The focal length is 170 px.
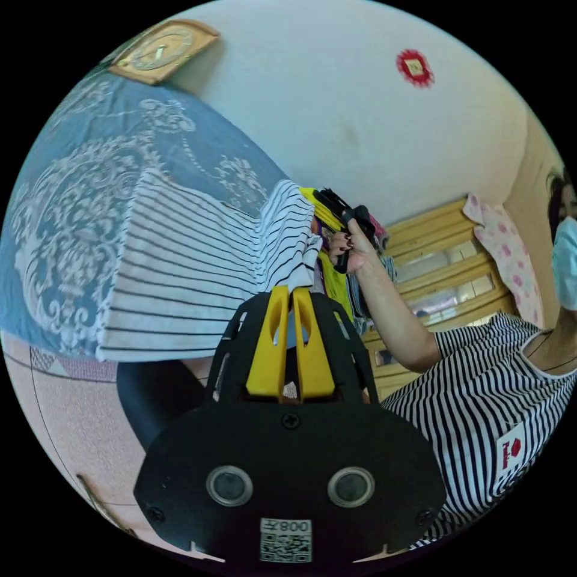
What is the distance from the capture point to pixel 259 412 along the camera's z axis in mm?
50

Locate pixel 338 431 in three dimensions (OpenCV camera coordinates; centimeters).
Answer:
(1.6, 4.6, 4.4)

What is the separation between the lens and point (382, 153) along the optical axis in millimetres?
987

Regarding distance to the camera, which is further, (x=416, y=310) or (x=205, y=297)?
(x=416, y=310)

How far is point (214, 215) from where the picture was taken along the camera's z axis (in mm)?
462

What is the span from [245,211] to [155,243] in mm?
416

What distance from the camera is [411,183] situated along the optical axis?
1259mm

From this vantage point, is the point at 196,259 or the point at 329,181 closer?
the point at 196,259

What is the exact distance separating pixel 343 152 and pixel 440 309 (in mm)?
1923

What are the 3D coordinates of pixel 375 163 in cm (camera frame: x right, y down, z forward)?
(73.8, -112.4, 109.1)

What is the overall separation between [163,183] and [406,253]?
2.298 m

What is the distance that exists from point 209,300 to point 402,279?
2131 mm

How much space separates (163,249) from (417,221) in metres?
2.526

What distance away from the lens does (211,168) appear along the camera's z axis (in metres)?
0.503

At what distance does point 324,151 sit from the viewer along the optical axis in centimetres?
99.0

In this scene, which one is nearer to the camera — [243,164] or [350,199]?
[243,164]

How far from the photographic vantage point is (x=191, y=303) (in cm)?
32.0

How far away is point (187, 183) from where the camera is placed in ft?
1.308

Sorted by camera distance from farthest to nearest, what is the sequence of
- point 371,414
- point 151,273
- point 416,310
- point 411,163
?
point 416,310 → point 411,163 → point 151,273 → point 371,414

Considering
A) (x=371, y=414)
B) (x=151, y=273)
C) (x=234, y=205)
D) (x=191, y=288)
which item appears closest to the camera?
(x=371, y=414)

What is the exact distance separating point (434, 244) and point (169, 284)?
2.420 m

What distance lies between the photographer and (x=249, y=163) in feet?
2.428

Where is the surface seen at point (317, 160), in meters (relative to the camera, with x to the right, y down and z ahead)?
(0.212, -1.040, 1.071)
